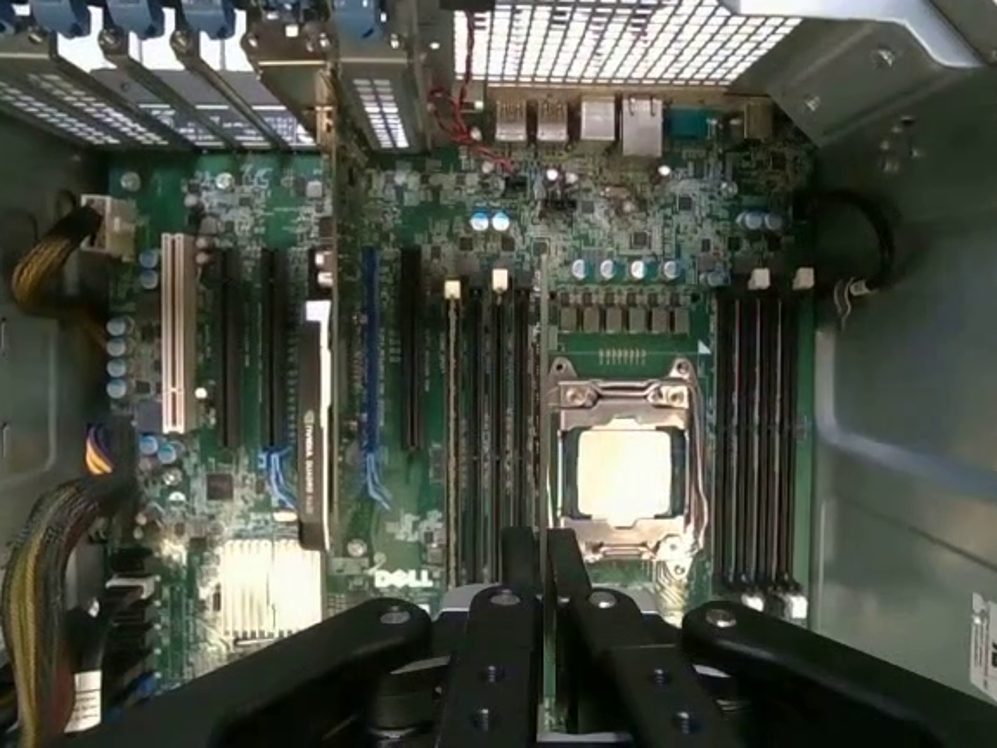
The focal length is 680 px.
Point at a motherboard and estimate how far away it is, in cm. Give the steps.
Position in the image: (381, 362)
Opposite edges: (130, 423), (811, 388)
Size in the image = √((811 − 130)² + (423 − 388)²) = 682 px
True size ≈ 30.9 cm
Depth = focal length × true size / size in the image = 680 × 30.9 / 682 = 30.8 cm
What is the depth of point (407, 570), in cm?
31.0
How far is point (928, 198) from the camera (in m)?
0.240
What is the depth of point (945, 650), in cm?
23.1
